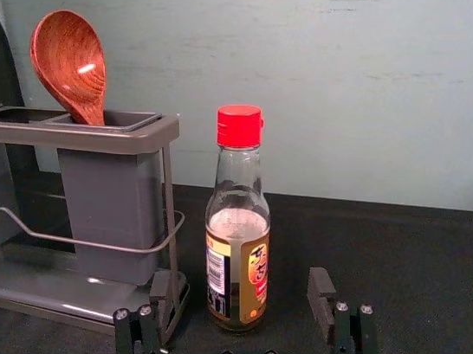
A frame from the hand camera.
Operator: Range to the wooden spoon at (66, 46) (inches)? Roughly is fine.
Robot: 10 in
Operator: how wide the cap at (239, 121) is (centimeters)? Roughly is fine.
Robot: 3 cm
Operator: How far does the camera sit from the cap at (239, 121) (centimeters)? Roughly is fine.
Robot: 20 cm
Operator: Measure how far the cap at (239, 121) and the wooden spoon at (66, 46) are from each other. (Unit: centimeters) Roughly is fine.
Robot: 14 cm
